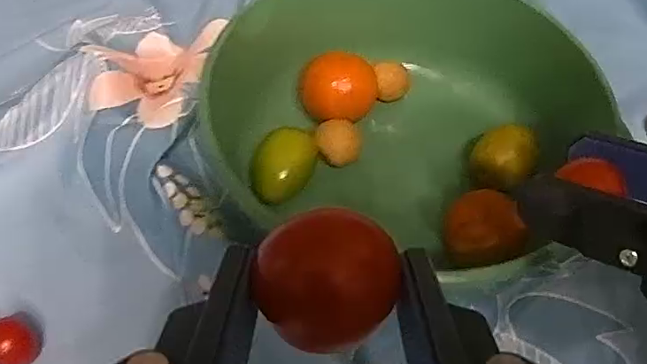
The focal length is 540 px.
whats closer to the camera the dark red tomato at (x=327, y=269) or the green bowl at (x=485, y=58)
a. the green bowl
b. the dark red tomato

b

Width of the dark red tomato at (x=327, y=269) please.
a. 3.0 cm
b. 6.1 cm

a

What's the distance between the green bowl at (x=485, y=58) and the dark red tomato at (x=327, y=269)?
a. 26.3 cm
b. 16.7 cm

a

